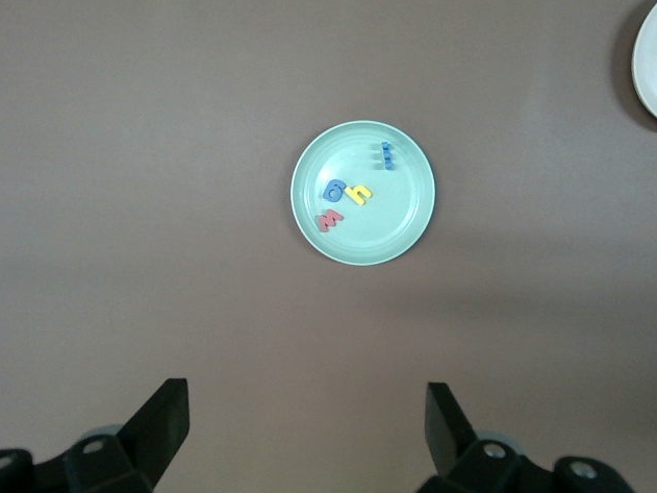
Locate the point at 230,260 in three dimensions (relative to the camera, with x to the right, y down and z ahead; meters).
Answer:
(-0.147, 0.020, 0.610)

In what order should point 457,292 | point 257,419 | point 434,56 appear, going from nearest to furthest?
point 434,56 → point 457,292 → point 257,419

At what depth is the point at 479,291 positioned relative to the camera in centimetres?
60.0

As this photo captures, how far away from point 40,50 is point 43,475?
0.68 meters

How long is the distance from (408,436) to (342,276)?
281mm

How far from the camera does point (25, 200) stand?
2.003ft

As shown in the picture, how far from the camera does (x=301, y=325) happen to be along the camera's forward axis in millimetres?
620

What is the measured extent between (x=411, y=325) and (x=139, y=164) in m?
0.47

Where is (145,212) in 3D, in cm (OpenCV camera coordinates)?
(-27.4, -5.1, 60.5)

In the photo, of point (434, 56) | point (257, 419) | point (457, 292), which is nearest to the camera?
point (434, 56)

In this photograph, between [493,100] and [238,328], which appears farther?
[238,328]

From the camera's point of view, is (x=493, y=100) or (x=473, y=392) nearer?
(x=493, y=100)

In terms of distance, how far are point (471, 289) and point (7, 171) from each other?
71.5cm

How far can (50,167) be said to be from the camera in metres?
0.60

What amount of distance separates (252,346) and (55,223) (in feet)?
1.16

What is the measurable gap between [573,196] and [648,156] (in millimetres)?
114

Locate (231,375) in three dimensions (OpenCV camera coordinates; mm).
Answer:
(-153, 204, 637)

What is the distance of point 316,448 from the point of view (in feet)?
2.13

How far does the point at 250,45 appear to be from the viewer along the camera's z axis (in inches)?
22.22

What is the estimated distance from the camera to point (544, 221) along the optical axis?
58.1cm

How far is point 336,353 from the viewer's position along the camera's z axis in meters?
0.62

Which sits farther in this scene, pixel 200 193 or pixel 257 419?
pixel 257 419

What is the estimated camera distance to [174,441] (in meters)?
0.14
